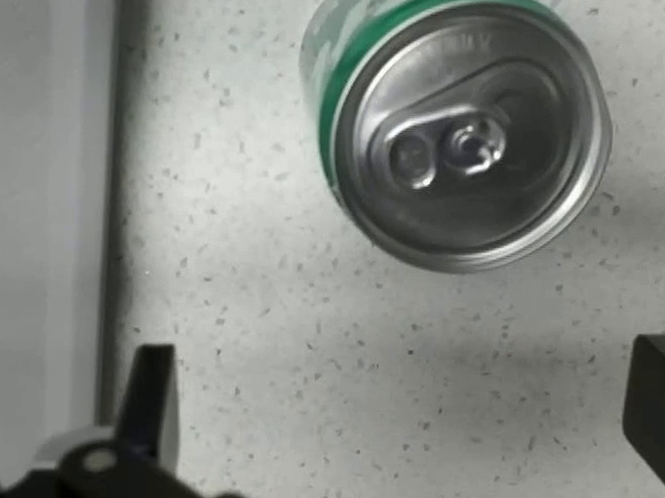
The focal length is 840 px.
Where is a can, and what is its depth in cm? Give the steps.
Position in the image: (454, 94)
Edge pixels: (319, 143), (597, 78)
Size in the image = √((597 - 319)² + (143 - 78)²) = 285 px
Actual size ≈ 5.4 cm
Distance = focal length × actual size / size in the image = 840 × 5.4 / 285 = 15.9 cm
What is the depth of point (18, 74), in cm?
25.7
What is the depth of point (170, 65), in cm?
25.9
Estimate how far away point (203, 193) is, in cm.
27.5
